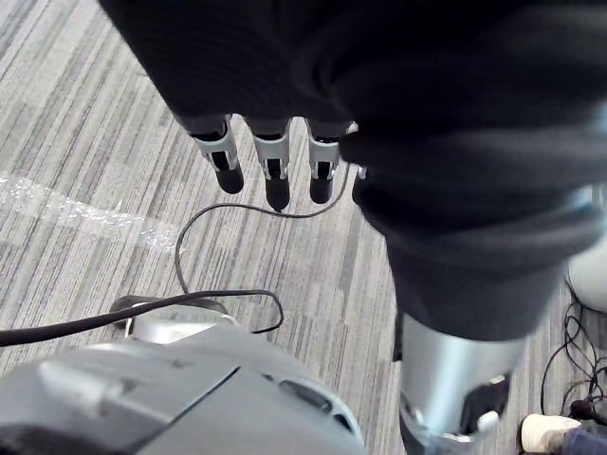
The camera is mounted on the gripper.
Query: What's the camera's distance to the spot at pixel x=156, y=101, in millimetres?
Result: ~577 mm
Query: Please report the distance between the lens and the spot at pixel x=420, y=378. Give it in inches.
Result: ~2.8 in
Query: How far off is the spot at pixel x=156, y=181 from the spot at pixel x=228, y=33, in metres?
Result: ~0.584 m
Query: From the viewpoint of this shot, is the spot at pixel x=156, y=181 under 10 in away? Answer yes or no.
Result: No
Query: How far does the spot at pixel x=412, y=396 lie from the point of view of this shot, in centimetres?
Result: ~7.5 cm
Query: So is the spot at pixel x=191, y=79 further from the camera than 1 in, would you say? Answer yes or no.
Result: Yes
